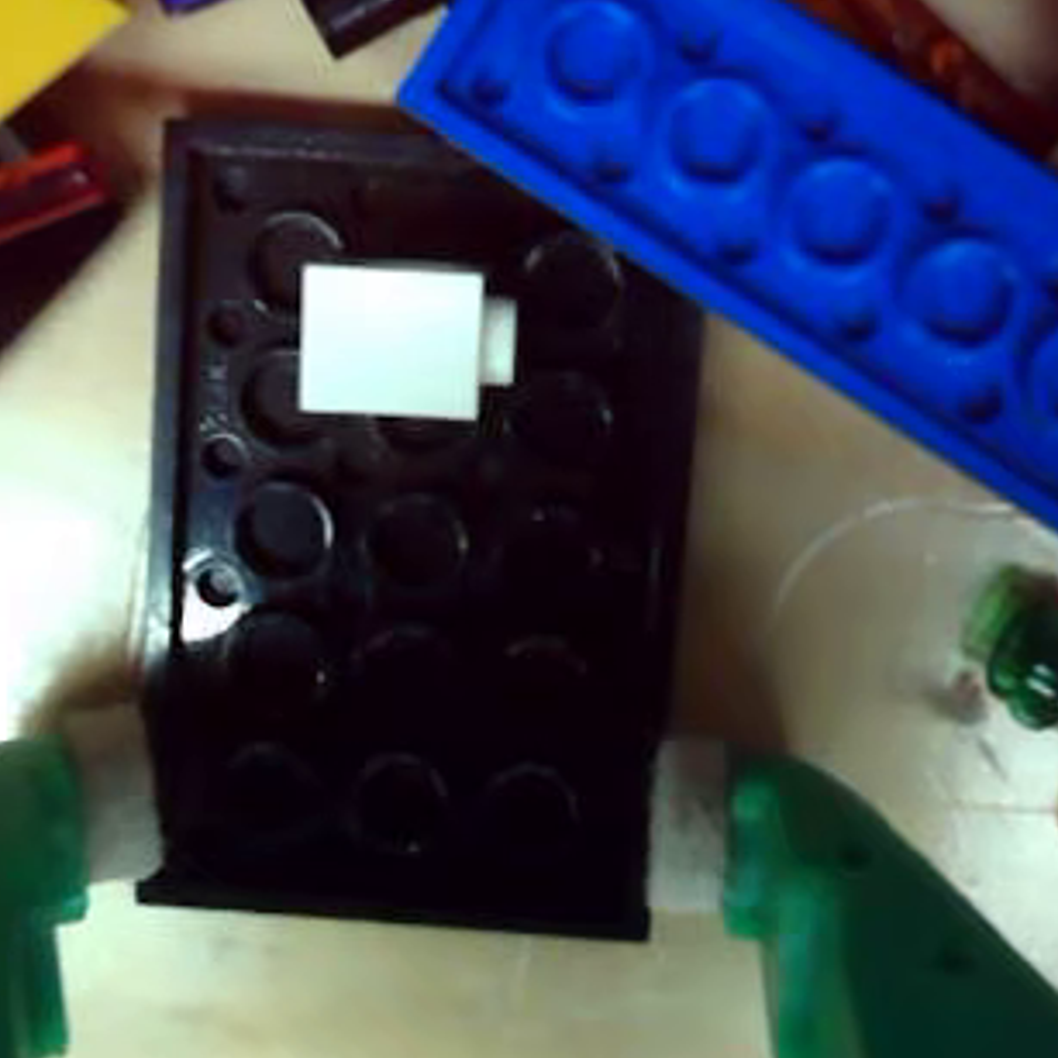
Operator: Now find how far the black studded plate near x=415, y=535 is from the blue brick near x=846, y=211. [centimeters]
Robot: Around 4 centimeters.
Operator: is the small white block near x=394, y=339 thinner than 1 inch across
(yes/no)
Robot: Yes.
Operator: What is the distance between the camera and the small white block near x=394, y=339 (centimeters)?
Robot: Around 8 centimeters.
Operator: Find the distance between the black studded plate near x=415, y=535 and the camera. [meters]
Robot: Around 0.09 meters.
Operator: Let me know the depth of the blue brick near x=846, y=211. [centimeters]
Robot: Around 9 centimeters.
